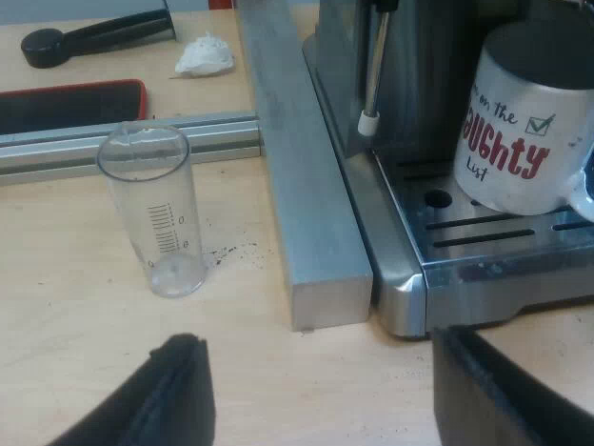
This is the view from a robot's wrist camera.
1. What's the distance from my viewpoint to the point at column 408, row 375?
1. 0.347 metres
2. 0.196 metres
1
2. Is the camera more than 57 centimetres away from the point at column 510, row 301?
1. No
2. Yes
1
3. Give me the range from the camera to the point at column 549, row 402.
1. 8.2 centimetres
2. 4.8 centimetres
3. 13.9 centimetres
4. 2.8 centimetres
1
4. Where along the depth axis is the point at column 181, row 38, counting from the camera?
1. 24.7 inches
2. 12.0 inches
1
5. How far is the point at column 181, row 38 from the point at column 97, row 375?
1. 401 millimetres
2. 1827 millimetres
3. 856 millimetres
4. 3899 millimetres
1
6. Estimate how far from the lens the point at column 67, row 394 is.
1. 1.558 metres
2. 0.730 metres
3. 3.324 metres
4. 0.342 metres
4
